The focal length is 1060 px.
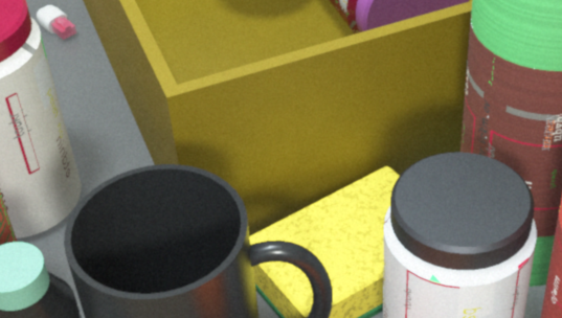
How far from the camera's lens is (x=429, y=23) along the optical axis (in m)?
0.564

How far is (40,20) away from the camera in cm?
78.0

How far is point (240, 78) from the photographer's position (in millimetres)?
541

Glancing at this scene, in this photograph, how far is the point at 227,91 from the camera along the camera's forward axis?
543mm

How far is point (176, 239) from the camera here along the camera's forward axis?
0.537 meters

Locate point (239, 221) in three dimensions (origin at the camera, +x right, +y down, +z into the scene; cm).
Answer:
(-1.9, 2.9, 49.1)

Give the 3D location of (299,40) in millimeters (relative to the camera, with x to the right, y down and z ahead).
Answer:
(13, -84, 753)

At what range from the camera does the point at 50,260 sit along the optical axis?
0.618m

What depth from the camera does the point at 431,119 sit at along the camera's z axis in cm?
61.2

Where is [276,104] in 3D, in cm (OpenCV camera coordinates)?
(-0.2, -2.9, 56.1)

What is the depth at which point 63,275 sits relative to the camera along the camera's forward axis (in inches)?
23.96

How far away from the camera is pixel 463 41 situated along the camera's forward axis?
22.87 inches
